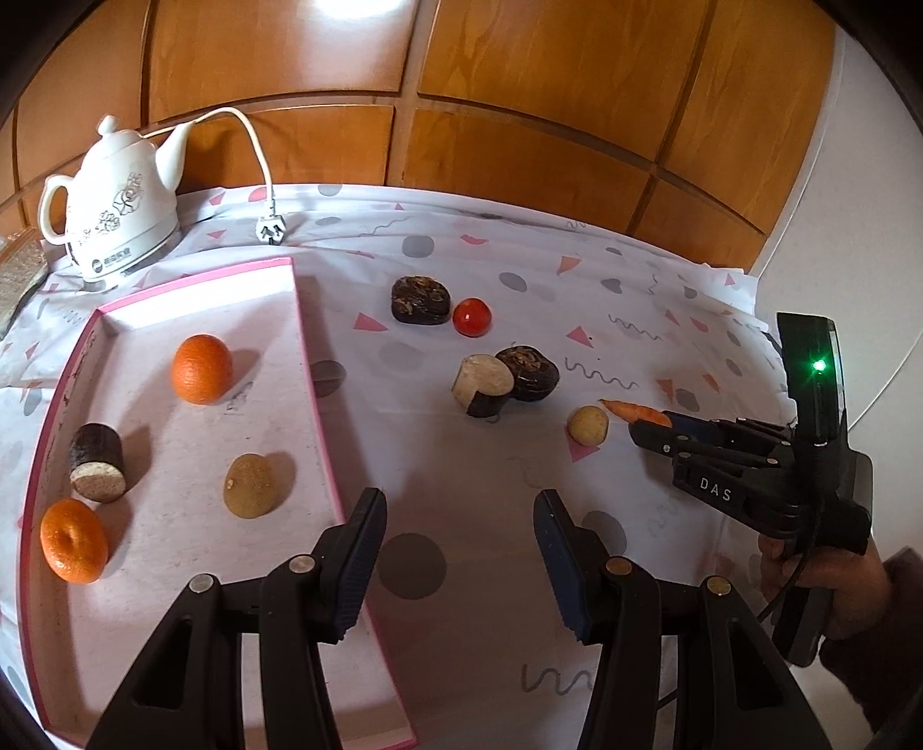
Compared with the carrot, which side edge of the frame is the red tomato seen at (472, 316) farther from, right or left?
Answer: right
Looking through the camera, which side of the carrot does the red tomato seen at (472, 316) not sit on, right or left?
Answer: right
